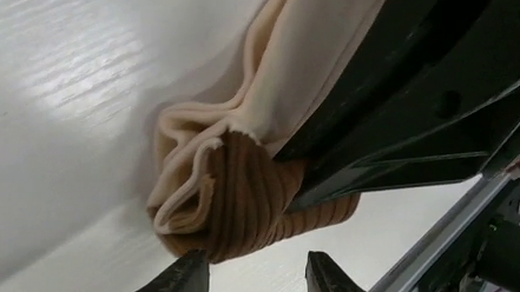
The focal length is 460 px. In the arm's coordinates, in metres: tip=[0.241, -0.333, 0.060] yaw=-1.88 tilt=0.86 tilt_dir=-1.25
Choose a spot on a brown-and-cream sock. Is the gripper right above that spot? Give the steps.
Brown-and-cream sock: pixel (249, 201)
Going straight down, the gripper lands at: (222, 238)
Gap right in the picture ≈ 0.010 m
Gap up in the picture ≈ 0.012 m
Picture right, in the arm's axes = (cos(yaw), sin(yaw)) = (cos(-1.88), sin(-1.88)) = (-0.304, -0.953)
Picture up, in the arm's axes = (-sin(yaw), cos(yaw)) = (0.953, -0.304)
Move = gap right × picture right + gap up × picture up = 0.010 × (-0.304, -0.953) + 0.012 × (0.953, -0.304) = (0.008, -0.013) m
Goal = tip + move = (0.241, -0.333) + (0.008, -0.013) = (0.249, -0.346) m
Distance to move = √(0.008² + (-0.013)²) = 0.015 m
Lined up (within 0.02 m)? 0.015 < 0.02, so yes
